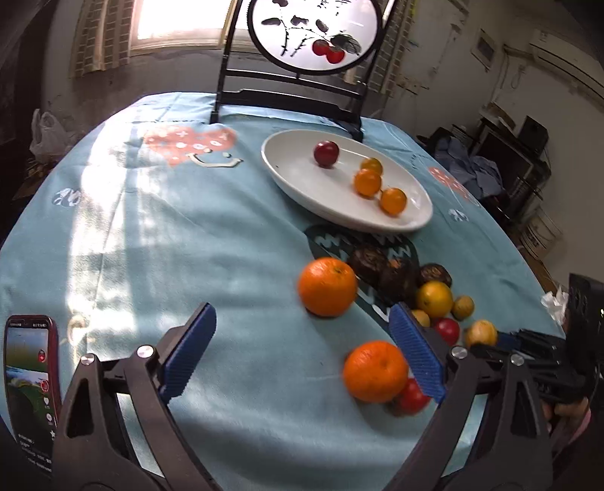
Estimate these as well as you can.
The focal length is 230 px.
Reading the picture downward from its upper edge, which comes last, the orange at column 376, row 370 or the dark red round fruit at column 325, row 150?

the orange

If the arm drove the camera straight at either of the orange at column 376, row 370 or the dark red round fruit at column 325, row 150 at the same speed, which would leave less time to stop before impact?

the orange

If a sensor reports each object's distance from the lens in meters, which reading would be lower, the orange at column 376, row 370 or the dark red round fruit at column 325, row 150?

the orange

